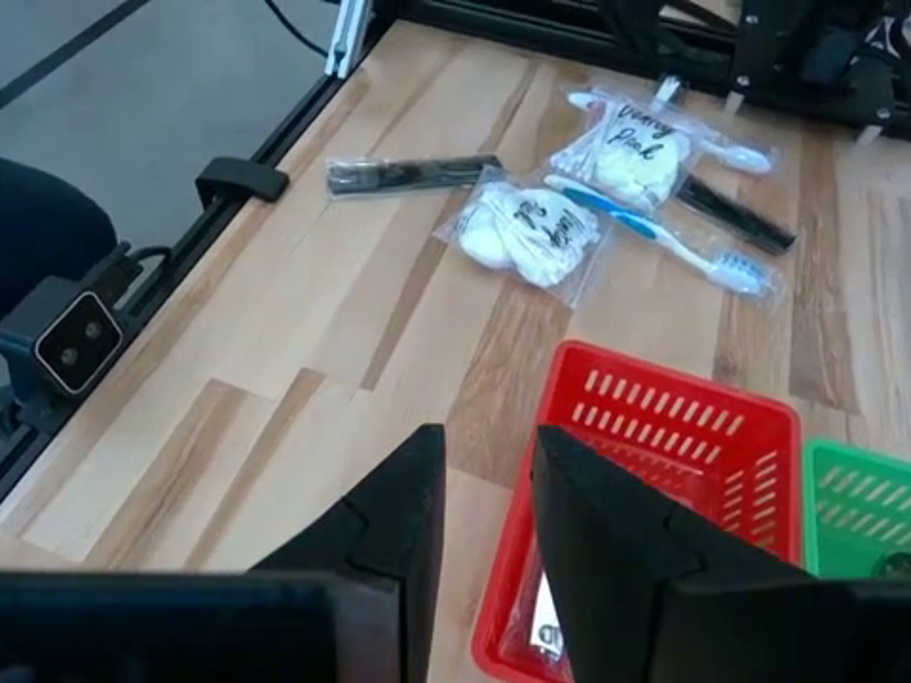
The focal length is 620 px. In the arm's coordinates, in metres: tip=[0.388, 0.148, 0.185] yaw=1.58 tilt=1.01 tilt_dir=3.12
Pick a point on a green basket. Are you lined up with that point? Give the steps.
Green basket: pixel (883, 505)
Spot straight below the gripper: (434, 657)
Gap right in the image ≈ 0.203 m
Gap up in the image ≈ 0.057 m
Image right, in the arm's axes = (cos(yaw), sin(yaw)) = (cos(1.58), sin(1.58)) = (-0.009, 1.000)
Image up, in the arm's axes = (-sin(yaw), cos(yaw)) = (-1.000, -0.009)
Move = gap right × image right + gap up × image up = 0.203 × (-0.009, 1.000) + 0.057 × (-1.000, -0.009) = (-0.059, 0.202) m
New position = tip + move = (0.388, 0.148) + (-0.059, 0.202) = (0.329, 0.350) m
Distance to move = √((-0.059)² + 0.202²) = 0.210 m
Lined up (within 0.02 m)? 0.210 ≥ 0.02, so no
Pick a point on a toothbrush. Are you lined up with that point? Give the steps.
Toothbrush: pixel (731, 272)
Spot straight below the gripper: (434, 657)
Gap right in the image ≈ 0.194 m
Gap up in the image ≈ 0.227 m
Image right, in the arm's axes = (cos(yaw), sin(yaw)) = (cos(1.58), sin(1.58)) = (-0.009, 1.000)
Image up, in the arm's axes = (-sin(yaw), cos(yaw)) = (-1.000, -0.009)
Move = gap right × image right + gap up × image up = 0.194 × (-0.009, 1.000) + 0.227 × (-1.000, -0.009) = (-0.229, 0.192) m
New position = tip + move = (0.388, 0.148) + (-0.229, 0.192) = (0.159, 0.340) m
Distance to move = √((-0.229)² + 0.192²) = 0.299 m
Lined up (within 0.02 m)? 0.299 ≥ 0.02, so no
